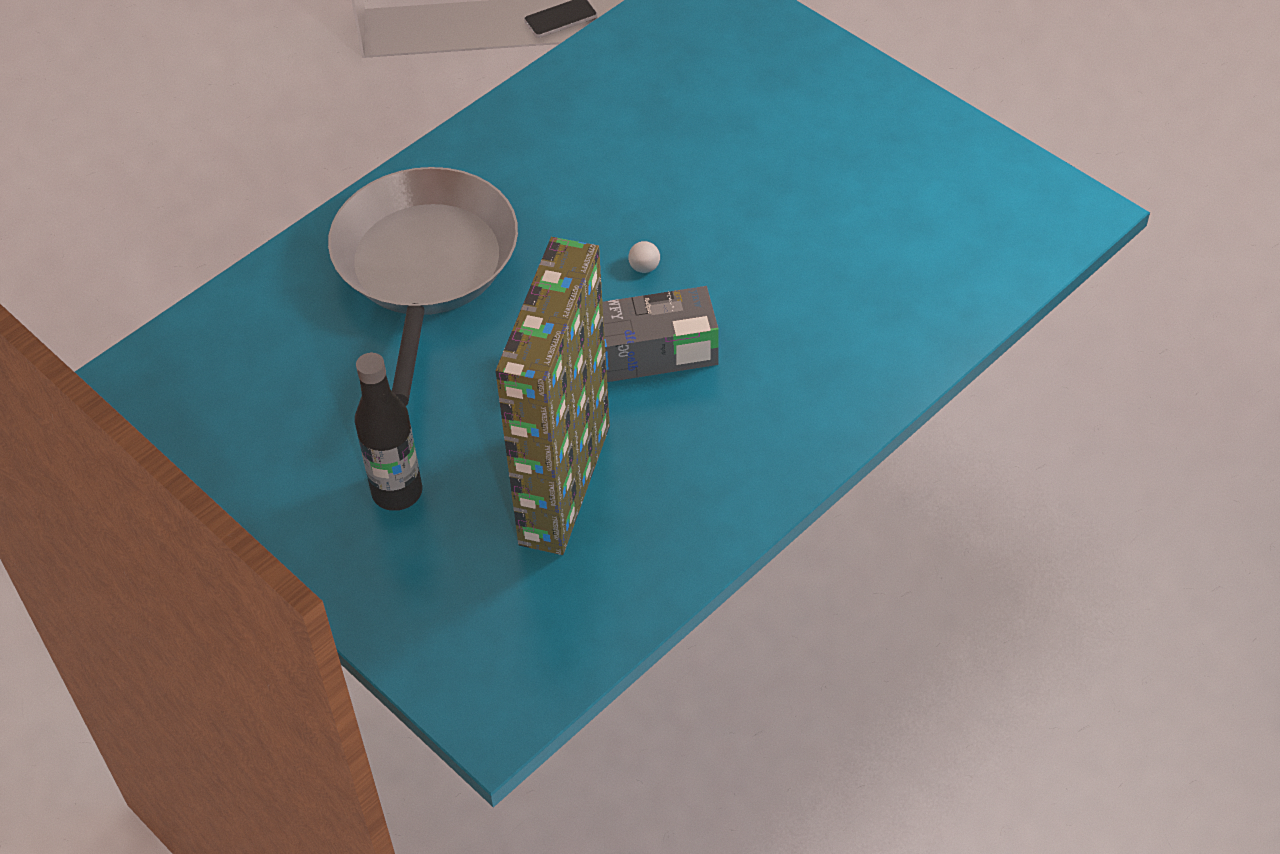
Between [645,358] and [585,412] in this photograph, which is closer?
[585,412]

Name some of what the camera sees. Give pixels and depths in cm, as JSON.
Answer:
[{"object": "pan", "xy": [422, 247], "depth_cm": 246.8}, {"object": "ball", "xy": [644, 257], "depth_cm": 240.7}]

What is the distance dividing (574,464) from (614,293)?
1.157ft

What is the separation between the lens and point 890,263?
2.437 meters

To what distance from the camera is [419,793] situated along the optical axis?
3025 millimetres

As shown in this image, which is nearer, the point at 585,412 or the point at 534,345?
the point at 534,345

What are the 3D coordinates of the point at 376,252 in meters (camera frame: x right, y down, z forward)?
(-0.338, -0.224, 2.465)

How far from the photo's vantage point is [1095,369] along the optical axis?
351.8 cm

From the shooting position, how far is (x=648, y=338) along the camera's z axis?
2.281 m

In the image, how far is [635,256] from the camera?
7.908 ft

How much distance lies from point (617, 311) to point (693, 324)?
0.308ft

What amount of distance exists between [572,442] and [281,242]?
602 mm

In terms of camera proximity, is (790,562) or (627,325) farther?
(790,562)

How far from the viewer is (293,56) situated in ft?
13.441

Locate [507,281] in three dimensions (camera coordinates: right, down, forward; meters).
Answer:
(-0.168, -0.185, 2.434)

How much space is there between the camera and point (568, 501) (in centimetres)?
214.5

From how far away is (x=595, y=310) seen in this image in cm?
208.5

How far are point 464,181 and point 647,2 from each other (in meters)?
0.460
